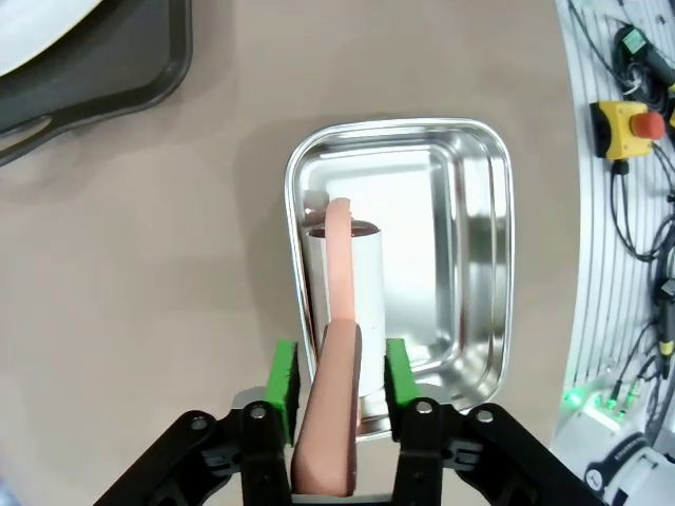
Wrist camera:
**Question:** At what distance from the camera does pixel [507, 89] appear?
A. 11.4 cm
B. 53.0 cm
C. 24.5 cm
D. 5.3 cm
**Answer:** C

**Question:** Which of pixel [206, 129] and pixel [441, 259] is the camera farther from?
A. pixel [441, 259]
B. pixel [206, 129]
**Answer:** A

**Question:** what depth is pixel [97, 421] at
A. 16.0 cm
B. 36.8 cm
C. 24.3 cm
D. 55.8 cm
**Answer:** C

**Question:** How far does pixel [166, 252] lie from the point of view of this shot?
A. 43.1 cm
B. 22.8 cm
**Answer:** B

